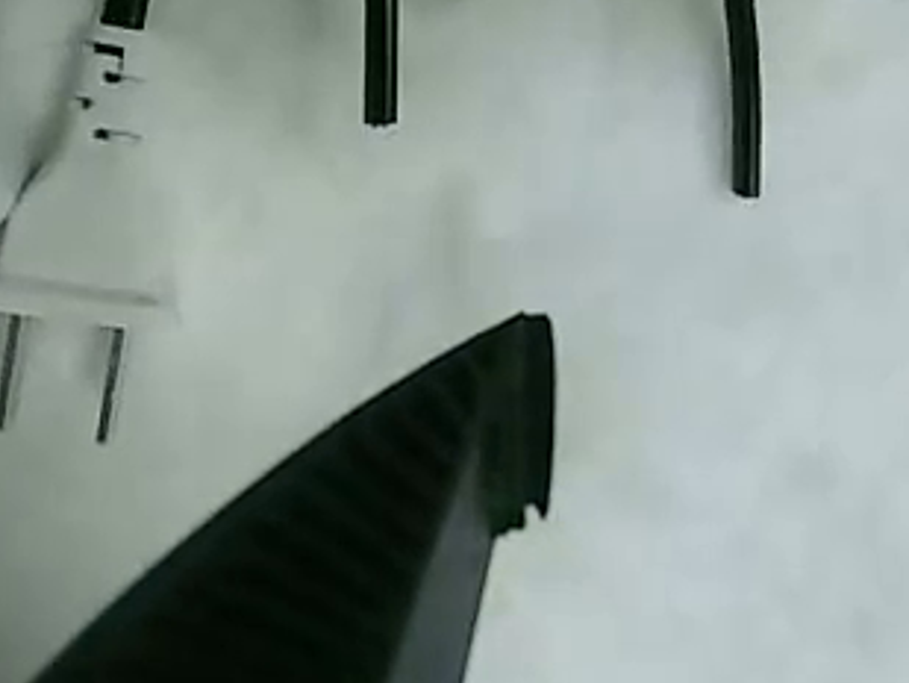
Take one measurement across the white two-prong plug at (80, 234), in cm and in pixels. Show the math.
Real size ≈ 2.2 cm
Endpoints: (15, 209), (171, 270)
Size in the image = sqrt((171 - 15)^2 + (270 - 209)^2) = 168 px
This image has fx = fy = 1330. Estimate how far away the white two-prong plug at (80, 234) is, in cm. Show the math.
Depth = focal length * real size / size in the image = 1330 * 2.2 / 168 = 17.4 cm
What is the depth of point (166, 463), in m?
0.18
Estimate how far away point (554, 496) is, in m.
0.19
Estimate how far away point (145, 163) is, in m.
0.18
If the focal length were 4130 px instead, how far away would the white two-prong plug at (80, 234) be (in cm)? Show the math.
Depth = focal length * real size / size in the image = 4130 * 2.2 / 168 = 54.1 cm
